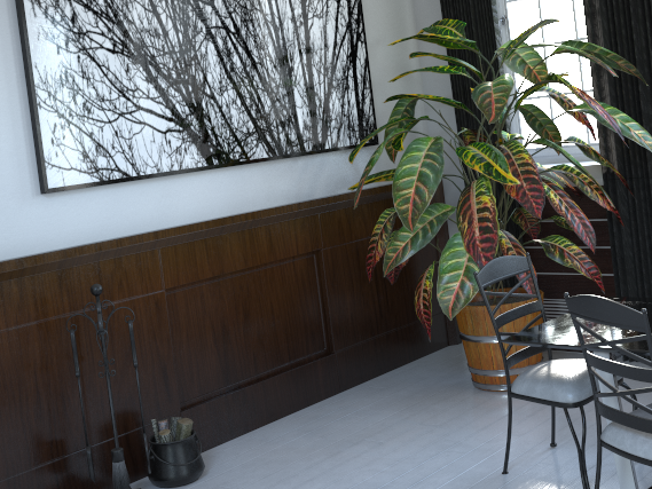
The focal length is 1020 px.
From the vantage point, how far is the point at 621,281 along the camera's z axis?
6185 millimetres

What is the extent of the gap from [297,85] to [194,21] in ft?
2.85

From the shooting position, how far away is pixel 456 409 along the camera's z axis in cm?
573

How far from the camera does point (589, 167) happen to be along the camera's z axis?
6325 millimetres

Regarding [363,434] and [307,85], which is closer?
[363,434]

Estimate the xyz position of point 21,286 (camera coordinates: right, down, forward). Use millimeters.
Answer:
(-1402, 192, 4723)

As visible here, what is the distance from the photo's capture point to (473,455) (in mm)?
4943

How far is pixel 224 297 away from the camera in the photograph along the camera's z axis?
18.8ft

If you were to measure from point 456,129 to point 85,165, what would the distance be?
2.96m

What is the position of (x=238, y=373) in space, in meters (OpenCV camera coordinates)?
(-0.49, 0.73, 5.81)

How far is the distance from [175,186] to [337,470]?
171 cm

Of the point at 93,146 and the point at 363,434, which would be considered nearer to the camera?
the point at 93,146

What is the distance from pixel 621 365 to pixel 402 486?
58.9 inches

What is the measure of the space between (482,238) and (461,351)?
2096 millimetres

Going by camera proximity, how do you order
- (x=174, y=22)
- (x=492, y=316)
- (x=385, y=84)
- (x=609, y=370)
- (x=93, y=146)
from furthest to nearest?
(x=385, y=84), (x=174, y=22), (x=93, y=146), (x=492, y=316), (x=609, y=370)

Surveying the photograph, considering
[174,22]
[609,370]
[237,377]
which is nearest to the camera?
[609,370]

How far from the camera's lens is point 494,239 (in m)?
5.09

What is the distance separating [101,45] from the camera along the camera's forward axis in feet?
16.6

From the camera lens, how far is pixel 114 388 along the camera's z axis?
16.8 ft

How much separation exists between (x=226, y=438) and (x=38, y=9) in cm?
249

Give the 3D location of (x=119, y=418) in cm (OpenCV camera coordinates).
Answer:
(-102, 86, 513)

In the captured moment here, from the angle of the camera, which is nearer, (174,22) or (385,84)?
(174,22)

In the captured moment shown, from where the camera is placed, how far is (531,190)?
17.3 ft
